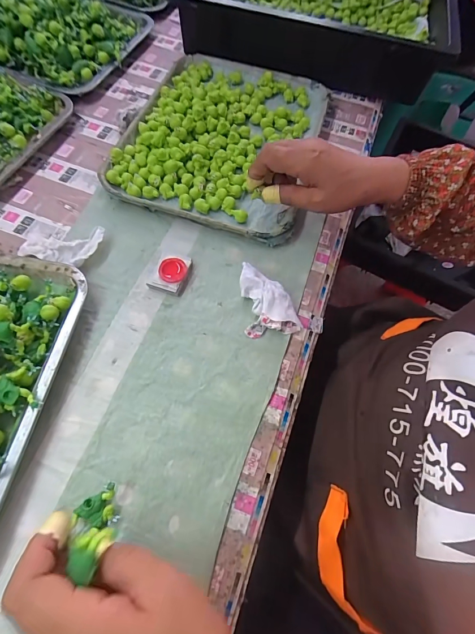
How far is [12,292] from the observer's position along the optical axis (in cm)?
35.0

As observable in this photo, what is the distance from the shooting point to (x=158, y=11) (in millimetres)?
689

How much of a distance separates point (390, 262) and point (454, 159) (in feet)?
1.068

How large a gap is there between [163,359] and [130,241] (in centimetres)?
16.4

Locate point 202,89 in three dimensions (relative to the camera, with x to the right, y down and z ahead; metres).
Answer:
(-0.056, -0.360, 0.521)

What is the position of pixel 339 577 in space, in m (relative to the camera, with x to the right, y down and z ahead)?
(0.094, 0.240, 0.304)

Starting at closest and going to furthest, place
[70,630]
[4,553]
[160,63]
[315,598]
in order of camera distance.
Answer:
[70,630]
[4,553]
[315,598]
[160,63]

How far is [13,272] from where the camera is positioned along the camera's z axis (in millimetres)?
363

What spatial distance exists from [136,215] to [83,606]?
1.273 feet

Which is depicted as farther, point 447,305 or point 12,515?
point 447,305

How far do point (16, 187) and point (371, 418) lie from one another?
521 mm

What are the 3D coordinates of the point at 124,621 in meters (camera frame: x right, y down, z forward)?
(-0.060, 0.162, 0.175)

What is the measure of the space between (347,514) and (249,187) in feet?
1.193

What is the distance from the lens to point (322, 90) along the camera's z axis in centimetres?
55.3

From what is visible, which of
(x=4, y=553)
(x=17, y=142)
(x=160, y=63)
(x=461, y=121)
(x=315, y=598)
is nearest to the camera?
(x=4, y=553)

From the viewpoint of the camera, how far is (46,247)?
0.388 m

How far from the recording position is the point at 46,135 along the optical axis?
0.463 metres

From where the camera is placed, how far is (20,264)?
361 mm

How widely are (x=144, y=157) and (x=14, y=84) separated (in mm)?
262

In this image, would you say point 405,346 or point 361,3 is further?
point 361,3

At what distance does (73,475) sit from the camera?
0.294m

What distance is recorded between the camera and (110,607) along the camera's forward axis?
18.0 centimetres

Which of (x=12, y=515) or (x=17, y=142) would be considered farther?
(x=17, y=142)
